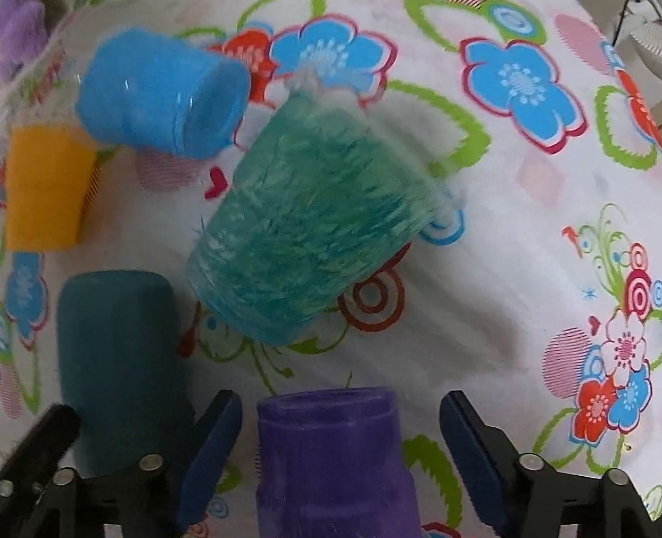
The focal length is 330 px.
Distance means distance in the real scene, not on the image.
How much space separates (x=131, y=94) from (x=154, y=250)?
0.275ft

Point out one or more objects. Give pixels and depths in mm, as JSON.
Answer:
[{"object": "counter", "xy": [502, 287], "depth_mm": 135}]

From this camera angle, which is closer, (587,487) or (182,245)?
(587,487)

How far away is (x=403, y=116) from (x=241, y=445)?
0.603 feet

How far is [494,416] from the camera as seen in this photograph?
5.10 inches

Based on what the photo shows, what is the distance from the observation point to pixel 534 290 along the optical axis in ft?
0.437

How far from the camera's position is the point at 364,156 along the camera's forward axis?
3.17 inches

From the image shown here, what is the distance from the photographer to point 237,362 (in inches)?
5.80

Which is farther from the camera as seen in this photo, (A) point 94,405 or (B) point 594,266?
(B) point 594,266

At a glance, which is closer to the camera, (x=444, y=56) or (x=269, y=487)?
(x=269, y=487)

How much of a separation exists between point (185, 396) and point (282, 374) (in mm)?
50

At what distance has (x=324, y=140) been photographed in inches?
3.22

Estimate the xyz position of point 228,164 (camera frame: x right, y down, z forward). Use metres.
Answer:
(-0.052, -0.055, 0.158)

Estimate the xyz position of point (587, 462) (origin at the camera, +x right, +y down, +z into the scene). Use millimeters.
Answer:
(146, 104, 118)

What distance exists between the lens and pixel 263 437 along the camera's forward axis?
9.6cm

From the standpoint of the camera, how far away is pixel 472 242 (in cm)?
13.9

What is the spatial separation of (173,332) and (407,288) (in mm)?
107

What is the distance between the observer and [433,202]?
0.092 m
